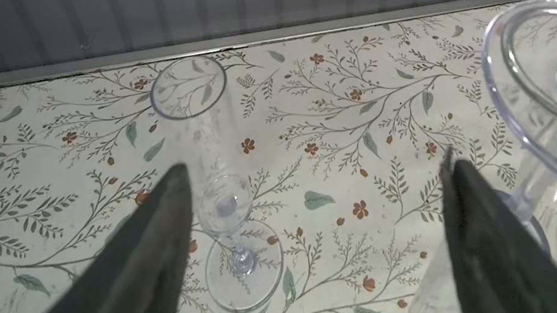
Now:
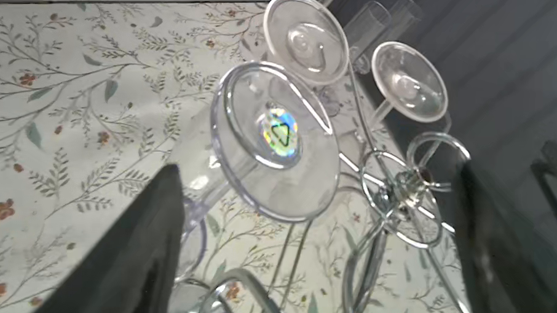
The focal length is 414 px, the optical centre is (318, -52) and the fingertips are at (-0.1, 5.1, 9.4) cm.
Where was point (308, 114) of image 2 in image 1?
out of view
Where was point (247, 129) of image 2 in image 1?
[545, 85]
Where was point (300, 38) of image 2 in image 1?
out of view
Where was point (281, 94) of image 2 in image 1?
out of view
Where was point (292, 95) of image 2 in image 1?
out of view
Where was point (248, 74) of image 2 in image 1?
[530, 21]
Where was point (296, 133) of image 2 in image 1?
out of view
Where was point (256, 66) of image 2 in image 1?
[538, 10]
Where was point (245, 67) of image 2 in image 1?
[524, 15]
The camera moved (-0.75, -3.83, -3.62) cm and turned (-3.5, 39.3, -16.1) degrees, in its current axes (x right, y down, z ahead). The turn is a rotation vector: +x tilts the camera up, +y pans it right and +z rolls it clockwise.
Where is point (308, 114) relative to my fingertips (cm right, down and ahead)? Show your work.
In image 1: out of view, so can't triangulate
Depth by eye ≈ 21.2 cm
Right of the camera ≈ -0.5 cm
Down from the camera ≈ 7.9 cm
From the fingertips = (right, down, depth) - fingertips = (-0.5, 7.9, 21.2) - (-0.1, 5.1, 9.4) = (-0.4, 2.8, 11.8) cm
Between the fingers? no
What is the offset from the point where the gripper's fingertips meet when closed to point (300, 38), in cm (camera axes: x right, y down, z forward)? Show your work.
In image 1: out of view, so can't triangulate
Depth by eye ≈ 29.6 cm
Right of the camera ≈ -1.3 cm
Down from the camera ≈ 6.0 cm
From the fingertips = (right, down, depth) - fingertips = (-1.3, 6.0, 29.6) - (-0.1, 5.1, 9.4) = (-1.2, 0.9, 20.2) cm
Between the fingers? no
